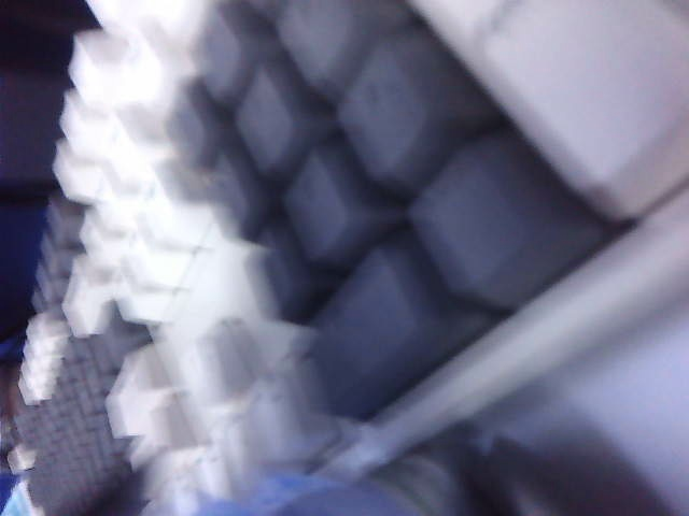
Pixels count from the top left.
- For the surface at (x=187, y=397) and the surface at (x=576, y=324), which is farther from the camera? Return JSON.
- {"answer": "surface at (x=187, y=397)"}
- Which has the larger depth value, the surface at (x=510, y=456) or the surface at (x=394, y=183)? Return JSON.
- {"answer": "surface at (x=510, y=456)"}
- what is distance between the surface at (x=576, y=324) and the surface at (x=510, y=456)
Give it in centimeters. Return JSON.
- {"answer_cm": 5}
